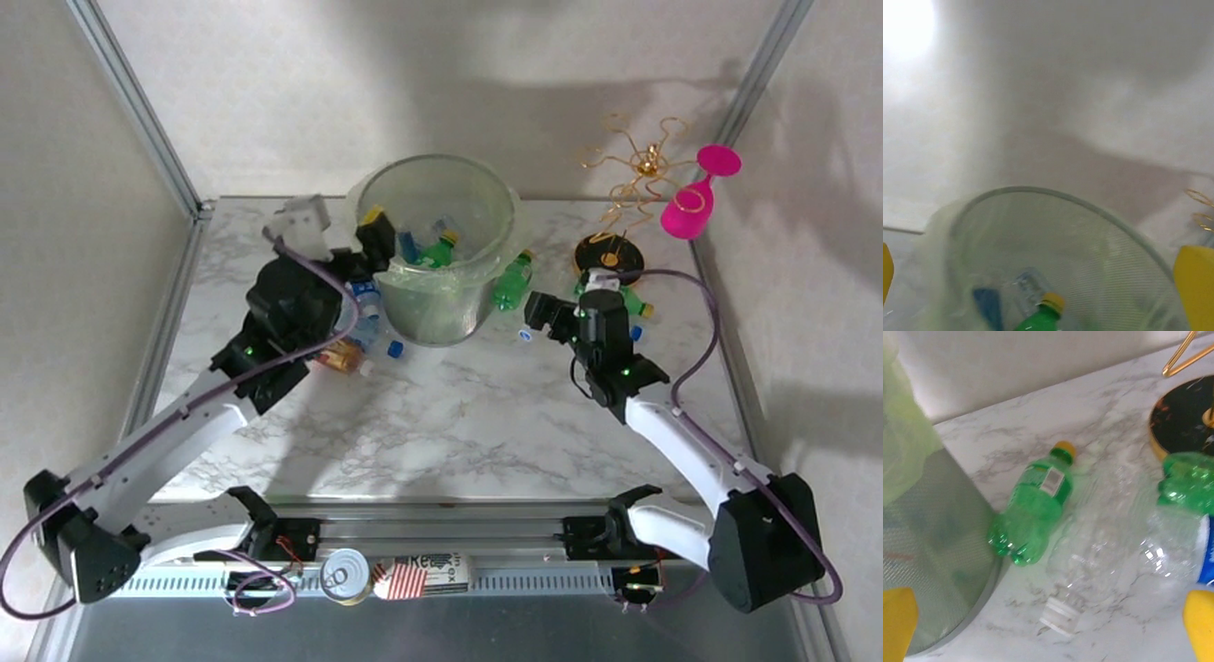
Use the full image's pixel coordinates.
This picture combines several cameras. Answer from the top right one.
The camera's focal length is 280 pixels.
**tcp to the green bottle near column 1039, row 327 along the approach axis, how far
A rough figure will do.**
0.13 m

